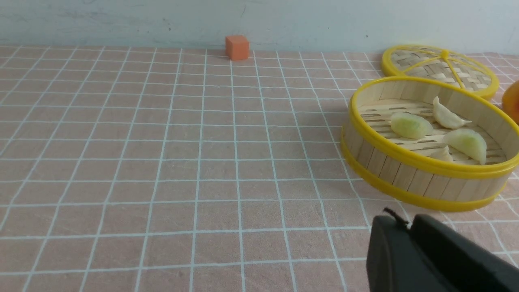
The dumpling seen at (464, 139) stays put; to reach it, must the orange toy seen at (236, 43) move farther from the camera or closer to it?
1: farther
2: closer
2: closer
In this gripper camera view, is the orange toy narrow enough to fit between fingers that open to 8 centimetres?
1: No
2: Yes
2: Yes
The orange toy remains still. In the picture, must the dumpling travel down or up to get to it?
1: up
2: down
1: up
Toward which side of the frame must the dumpling be moved to get to the orange toy? Choose left or right.
1: left
2: right
1: left
Is the dumpling narrow enough to fit in the gripper, which opens to 4 centimetres?
1: No
2: Yes
2: Yes
